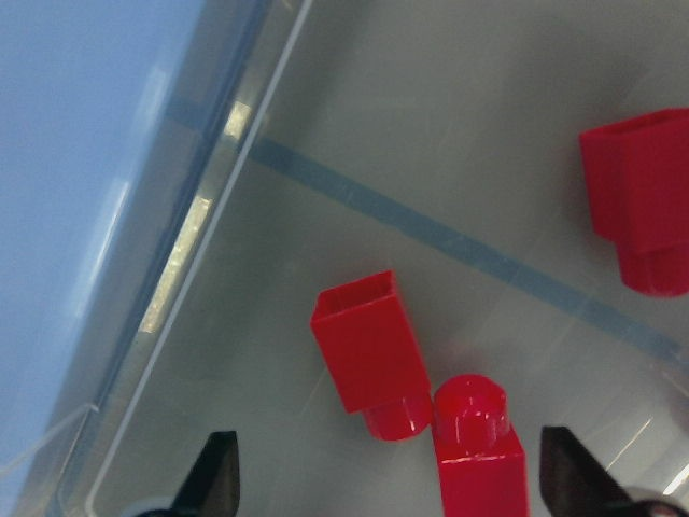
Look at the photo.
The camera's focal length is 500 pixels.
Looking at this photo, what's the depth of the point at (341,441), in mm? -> 210
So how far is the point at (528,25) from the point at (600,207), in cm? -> 6.7
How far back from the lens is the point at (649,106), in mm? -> 171
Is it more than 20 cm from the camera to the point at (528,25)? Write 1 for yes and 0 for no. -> 0
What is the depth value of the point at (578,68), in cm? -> 17.0
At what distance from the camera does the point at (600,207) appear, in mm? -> 173
